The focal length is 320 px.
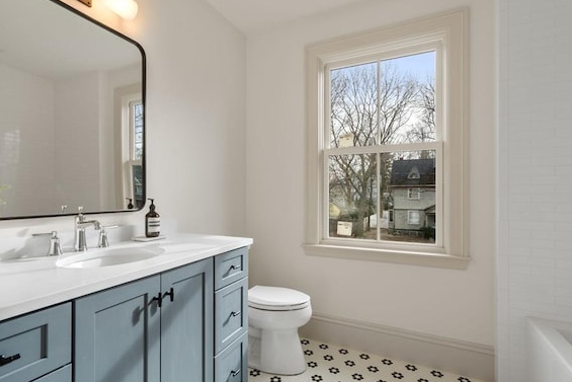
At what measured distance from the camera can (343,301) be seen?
8.00 ft

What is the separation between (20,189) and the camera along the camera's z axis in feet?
4.19

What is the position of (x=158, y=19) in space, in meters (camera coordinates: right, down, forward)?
(-0.78, -1.04, 1.93)

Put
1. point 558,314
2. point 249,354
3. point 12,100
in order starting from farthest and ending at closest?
point 249,354 > point 558,314 > point 12,100

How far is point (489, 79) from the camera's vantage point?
204cm

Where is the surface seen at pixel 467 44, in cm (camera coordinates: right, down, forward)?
(115, -93, 210)

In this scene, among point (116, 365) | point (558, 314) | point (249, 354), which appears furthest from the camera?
point (249, 354)

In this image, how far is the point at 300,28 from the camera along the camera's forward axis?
103 inches

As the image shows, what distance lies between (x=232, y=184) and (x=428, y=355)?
1868mm

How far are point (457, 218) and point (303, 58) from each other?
164cm

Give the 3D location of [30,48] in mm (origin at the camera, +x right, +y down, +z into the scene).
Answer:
(-1098, -613, 1343)

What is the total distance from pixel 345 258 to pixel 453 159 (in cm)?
101

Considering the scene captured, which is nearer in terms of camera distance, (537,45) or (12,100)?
(12,100)

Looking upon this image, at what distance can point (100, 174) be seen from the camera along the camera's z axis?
1.60 meters

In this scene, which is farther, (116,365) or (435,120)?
(435,120)

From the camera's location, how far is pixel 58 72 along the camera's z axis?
143cm

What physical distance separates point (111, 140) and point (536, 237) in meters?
2.36

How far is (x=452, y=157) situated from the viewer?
2.14 m

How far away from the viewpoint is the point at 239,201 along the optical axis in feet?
8.90

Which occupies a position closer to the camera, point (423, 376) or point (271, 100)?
point (423, 376)

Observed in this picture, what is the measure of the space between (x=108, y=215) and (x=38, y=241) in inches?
14.6

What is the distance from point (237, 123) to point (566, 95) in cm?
212

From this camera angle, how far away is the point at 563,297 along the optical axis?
5.78 feet
